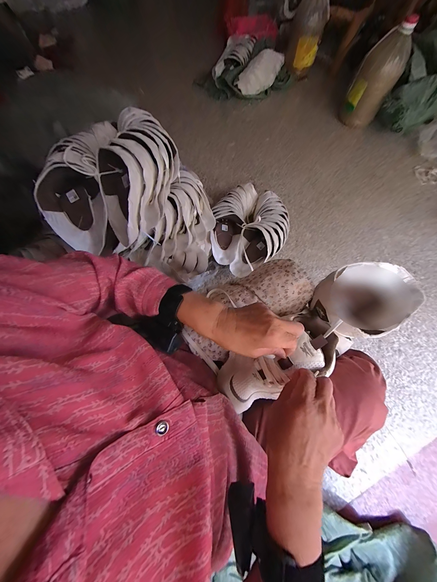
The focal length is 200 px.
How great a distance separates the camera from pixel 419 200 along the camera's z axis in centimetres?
103.7

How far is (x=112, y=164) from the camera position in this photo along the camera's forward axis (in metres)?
0.46

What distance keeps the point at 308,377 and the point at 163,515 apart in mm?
197

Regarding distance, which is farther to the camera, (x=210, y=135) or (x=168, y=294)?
(x=210, y=135)

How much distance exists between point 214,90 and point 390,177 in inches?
44.89

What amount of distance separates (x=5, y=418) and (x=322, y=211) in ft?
3.88

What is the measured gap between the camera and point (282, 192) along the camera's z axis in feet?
3.35

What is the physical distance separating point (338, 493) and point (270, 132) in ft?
5.45

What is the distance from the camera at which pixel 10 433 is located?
0.12 meters

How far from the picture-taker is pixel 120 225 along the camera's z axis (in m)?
0.49

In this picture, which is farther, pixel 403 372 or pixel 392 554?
pixel 403 372

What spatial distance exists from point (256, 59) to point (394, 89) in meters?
0.76

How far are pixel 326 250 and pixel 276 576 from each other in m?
0.97

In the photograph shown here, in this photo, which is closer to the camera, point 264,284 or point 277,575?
point 277,575

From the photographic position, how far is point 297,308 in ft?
1.29

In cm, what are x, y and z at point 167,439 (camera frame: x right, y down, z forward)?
(-5.0, 14.6, 19.5)

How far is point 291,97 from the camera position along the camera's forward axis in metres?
1.36

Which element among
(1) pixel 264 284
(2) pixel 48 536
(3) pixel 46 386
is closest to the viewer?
(2) pixel 48 536

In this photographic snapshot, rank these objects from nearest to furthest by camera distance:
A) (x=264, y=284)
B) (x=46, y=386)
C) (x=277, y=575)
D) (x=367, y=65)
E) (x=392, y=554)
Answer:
(x=46, y=386), (x=277, y=575), (x=264, y=284), (x=392, y=554), (x=367, y=65)

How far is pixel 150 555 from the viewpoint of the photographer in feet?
0.51

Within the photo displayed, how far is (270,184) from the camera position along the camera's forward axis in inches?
40.89

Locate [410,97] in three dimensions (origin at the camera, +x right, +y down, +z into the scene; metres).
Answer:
(0.962, -0.967, 0.993)

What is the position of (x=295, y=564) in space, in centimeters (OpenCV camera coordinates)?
(7.1, 25.0, 18.1)
